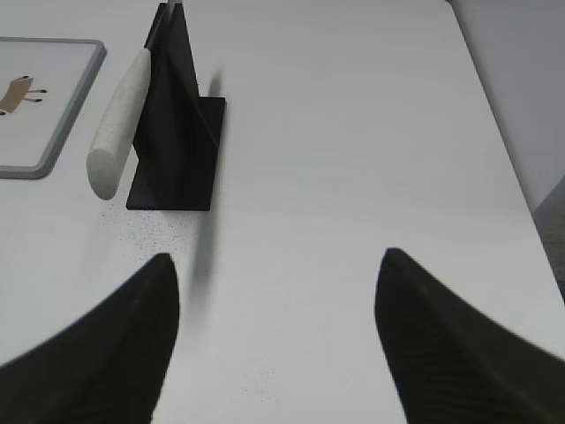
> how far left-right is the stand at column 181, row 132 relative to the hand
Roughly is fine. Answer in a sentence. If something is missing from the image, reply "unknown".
Compared with the fingertips, the stand at column 181, row 132 sits off to the side by 87 mm to the left.
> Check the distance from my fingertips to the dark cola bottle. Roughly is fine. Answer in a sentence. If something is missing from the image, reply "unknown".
unknown
